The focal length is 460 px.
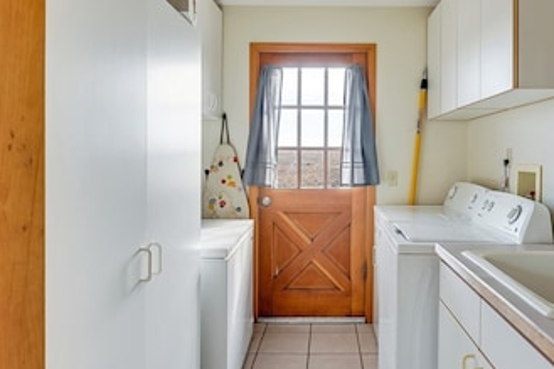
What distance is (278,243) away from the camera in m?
3.44

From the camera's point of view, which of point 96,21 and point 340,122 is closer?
point 96,21

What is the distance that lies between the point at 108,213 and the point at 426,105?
2.54 m

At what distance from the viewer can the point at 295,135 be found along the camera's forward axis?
3.38 metres

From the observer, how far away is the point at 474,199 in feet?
8.21

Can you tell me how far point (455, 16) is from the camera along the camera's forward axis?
237 cm

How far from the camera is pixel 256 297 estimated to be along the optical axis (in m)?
3.45

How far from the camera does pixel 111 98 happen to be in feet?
4.02

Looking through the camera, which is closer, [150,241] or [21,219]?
[21,219]

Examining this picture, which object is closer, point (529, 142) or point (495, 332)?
point (495, 332)

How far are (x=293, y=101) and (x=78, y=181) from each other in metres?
2.41

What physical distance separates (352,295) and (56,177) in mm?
2746

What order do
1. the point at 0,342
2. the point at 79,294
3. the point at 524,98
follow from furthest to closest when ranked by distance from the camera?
the point at 524,98 > the point at 79,294 > the point at 0,342

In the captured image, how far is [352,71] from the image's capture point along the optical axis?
325cm

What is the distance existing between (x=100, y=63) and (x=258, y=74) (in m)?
2.23

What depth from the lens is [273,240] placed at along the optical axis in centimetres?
343

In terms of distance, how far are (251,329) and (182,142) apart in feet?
5.80

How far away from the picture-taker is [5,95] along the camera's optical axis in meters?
0.60

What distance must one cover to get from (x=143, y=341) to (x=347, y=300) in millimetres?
2182

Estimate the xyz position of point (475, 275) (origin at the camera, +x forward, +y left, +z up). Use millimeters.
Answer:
(1289, -581, -262)

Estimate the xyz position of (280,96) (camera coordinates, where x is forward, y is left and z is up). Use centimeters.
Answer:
(333, -4, 65)

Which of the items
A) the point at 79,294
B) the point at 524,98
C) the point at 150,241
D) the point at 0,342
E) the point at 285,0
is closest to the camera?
the point at 0,342

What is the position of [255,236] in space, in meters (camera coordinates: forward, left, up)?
(3.37, 0.14, -0.36)
